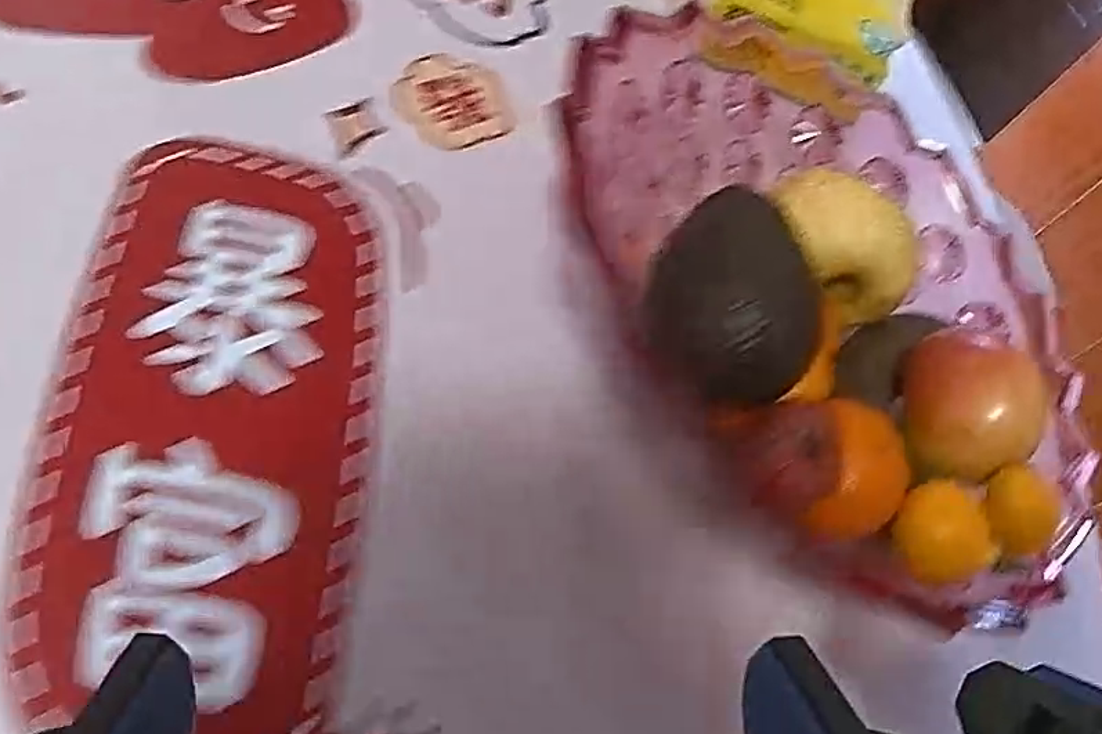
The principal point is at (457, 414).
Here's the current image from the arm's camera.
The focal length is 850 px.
What is the camera-relative position of the avocado, in cm, with the axes x right, y down, z forward?
(7.5, -3.2, 22.9)

